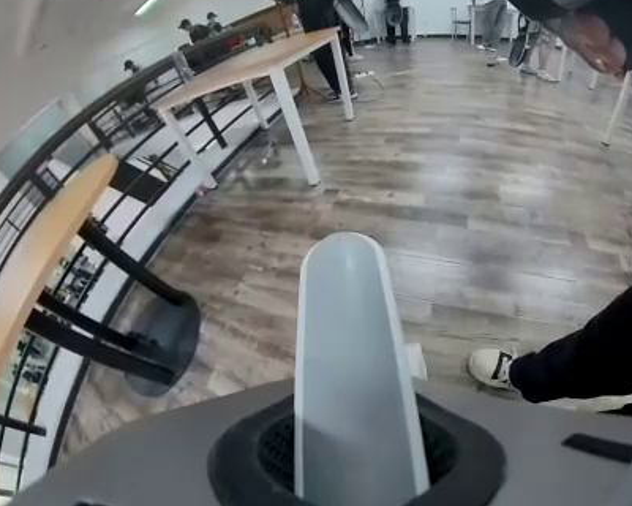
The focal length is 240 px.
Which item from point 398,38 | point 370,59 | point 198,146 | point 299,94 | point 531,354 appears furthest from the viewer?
point 398,38

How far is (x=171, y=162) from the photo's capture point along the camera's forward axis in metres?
2.303

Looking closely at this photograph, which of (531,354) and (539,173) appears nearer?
(531,354)

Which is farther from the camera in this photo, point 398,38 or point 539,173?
point 398,38

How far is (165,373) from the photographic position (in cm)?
93.7

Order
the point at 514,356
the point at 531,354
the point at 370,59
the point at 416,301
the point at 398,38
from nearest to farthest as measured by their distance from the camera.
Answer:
1. the point at 531,354
2. the point at 514,356
3. the point at 416,301
4. the point at 370,59
5. the point at 398,38

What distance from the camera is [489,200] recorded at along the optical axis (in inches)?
40.40

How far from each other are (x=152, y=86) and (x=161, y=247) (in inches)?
162.67

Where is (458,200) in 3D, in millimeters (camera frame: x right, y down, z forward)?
(730, -278, 1082)

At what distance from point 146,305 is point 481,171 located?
6.978ft

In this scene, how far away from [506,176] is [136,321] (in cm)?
230.9

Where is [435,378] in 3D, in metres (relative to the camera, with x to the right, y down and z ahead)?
(0.393, 0.429, 0.688)

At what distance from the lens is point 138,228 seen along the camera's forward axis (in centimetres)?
165.5

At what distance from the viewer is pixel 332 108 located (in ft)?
7.114

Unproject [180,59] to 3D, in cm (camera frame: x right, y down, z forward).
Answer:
(-85.1, -115.7, 114.1)

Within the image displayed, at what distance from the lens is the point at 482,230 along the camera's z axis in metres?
0.944

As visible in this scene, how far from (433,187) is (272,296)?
1011 millimetres

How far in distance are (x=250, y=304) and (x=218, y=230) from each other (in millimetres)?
627

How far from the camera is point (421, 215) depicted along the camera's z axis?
1.096 metres

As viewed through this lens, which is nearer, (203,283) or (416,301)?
(416,301)

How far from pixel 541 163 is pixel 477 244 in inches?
33.95

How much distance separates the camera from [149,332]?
3.809ft

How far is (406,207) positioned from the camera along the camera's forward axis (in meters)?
1.151
